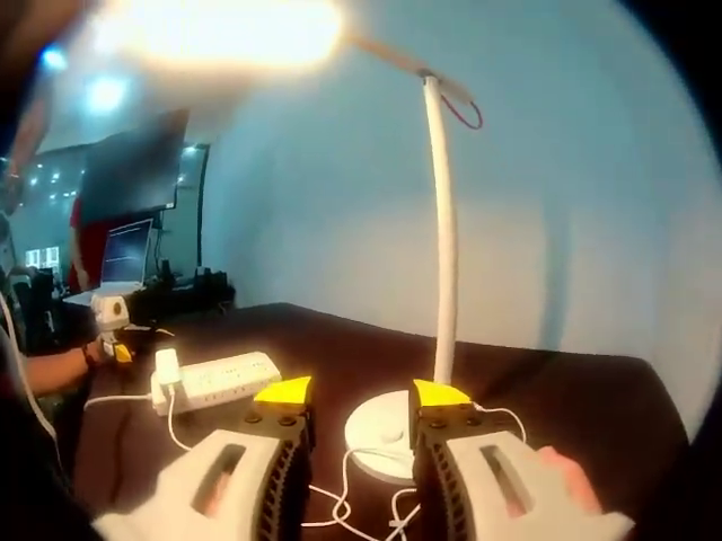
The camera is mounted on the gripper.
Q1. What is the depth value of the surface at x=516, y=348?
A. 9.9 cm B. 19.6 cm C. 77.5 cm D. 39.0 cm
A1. D

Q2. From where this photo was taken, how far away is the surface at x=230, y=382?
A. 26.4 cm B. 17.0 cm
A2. A

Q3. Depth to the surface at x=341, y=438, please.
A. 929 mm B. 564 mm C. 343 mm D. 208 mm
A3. D

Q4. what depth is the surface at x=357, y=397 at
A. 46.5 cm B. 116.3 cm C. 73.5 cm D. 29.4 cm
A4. D

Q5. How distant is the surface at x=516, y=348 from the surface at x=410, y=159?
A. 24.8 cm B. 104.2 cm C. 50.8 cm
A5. C

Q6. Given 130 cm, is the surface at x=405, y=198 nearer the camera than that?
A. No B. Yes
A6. B

